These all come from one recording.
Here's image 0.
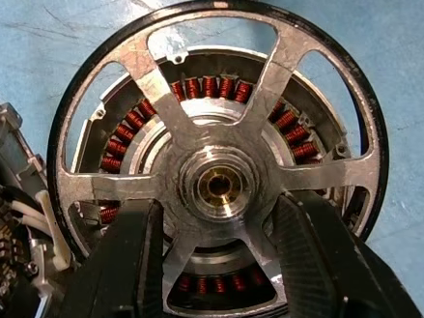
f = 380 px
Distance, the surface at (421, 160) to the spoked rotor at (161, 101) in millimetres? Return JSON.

{"value_mm": 110}

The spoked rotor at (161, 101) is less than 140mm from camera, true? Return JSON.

{"value": true}

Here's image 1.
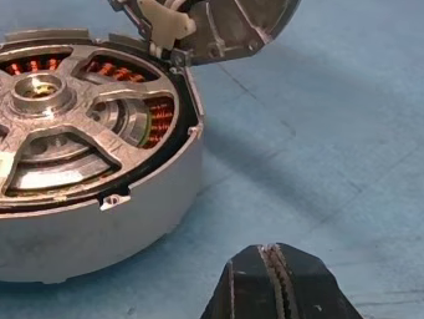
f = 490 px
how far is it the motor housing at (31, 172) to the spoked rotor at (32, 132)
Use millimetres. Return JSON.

{"value_mm": 15}

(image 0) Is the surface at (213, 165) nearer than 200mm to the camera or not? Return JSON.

{"value": true}

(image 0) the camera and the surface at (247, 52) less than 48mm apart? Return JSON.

{"value": false}

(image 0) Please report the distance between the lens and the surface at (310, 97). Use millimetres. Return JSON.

{"value_mm": 108}

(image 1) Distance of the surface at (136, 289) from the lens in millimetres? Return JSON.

{"value_mm": 141}

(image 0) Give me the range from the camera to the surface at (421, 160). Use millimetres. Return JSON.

{"value_mm": 151}

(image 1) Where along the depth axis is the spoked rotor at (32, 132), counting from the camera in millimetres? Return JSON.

{"value_mm": 143}

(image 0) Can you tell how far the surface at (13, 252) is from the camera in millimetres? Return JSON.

{"value_mm": 101}

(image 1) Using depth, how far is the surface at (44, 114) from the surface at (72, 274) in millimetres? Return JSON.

{"value_mm": 51}

